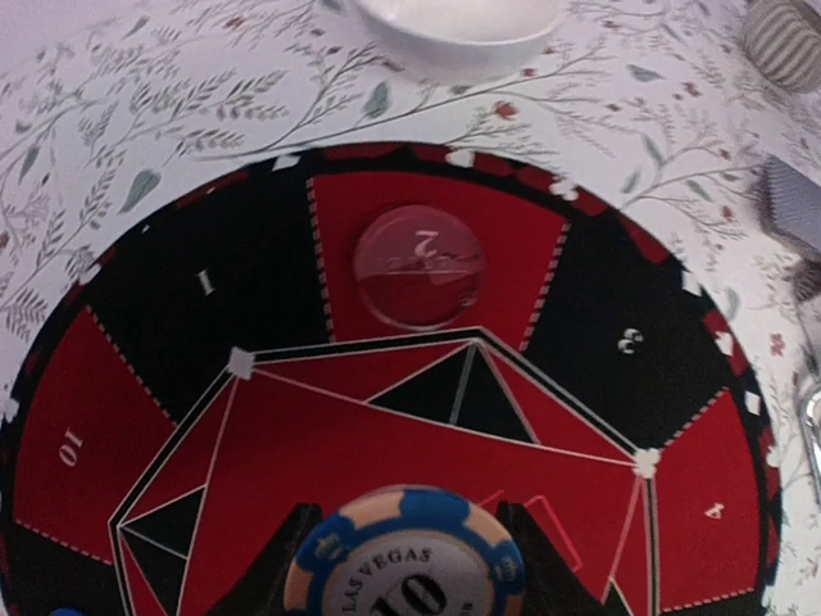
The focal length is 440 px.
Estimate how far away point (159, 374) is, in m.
0.19
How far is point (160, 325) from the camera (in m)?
0.20
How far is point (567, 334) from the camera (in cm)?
20.5
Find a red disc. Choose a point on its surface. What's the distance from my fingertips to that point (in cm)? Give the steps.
Where the fingertips would meet: pixel (408, 523), depth: about 9.4 cm
Red disc: pixel (418, 268), depth: about 20.2 cm
Ahead = object depth - fingertip depth = 20.2 - 9.4 = 10.8 cm
Right of the fingertips: about 0.5 cm
Down from the fingertips: about -6.7 cm
Total distance = sqrt(ahead^2 + right^2 + down^2) = sqrt(10.8^2 + 0.5^2 + (-6.7)^2) = 12.7 cm
